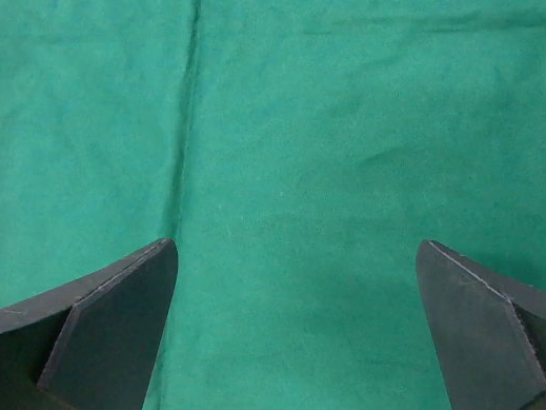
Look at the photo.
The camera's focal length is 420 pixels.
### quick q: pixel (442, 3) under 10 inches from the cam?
yep

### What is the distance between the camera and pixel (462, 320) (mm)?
104 millimeters

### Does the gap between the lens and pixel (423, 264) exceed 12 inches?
nope

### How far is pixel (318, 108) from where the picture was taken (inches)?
9.3 inches

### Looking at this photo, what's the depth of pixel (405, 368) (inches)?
8.8 inches

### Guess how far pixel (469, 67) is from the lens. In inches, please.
8.2 inches

